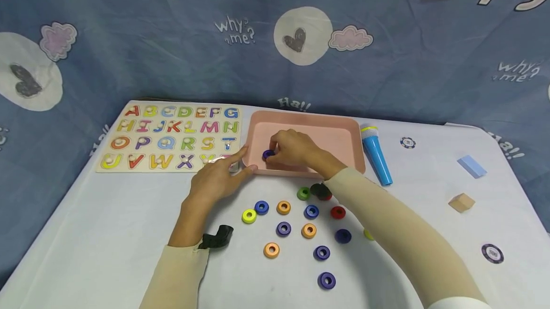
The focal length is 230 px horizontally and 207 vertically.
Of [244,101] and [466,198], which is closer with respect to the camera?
[466,198]

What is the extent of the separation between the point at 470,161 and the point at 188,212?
647 mm

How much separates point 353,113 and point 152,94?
56.7cm

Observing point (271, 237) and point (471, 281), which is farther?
point (271, 237)

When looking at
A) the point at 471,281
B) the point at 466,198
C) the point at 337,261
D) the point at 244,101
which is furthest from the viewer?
the point at 244,101

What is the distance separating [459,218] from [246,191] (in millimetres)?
460

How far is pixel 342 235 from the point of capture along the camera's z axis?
432mm

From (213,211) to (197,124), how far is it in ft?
0.842

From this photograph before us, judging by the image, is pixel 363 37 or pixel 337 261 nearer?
pixel 337 261

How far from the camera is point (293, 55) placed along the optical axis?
51.8 centimetres

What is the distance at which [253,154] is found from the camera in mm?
547

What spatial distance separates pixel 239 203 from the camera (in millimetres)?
478

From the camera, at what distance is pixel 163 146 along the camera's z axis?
1.776 feet

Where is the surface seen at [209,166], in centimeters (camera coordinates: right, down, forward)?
(-12.1, 2.5, 43.1)

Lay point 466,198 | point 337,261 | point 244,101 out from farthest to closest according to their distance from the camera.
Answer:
1. point 244,101
2. point 466,198
3. point 337,261

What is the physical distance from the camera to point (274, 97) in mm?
662

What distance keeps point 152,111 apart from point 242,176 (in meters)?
0.334

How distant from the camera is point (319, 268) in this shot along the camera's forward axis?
411 millimetres

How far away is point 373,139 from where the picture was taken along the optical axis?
547 mm

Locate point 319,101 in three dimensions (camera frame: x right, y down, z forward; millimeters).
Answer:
(125, -166, 642)

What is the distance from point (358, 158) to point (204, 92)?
46.4 centimetres

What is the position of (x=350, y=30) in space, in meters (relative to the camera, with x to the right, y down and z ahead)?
(0.158, -0.289, 0.475)

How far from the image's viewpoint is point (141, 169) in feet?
1.659
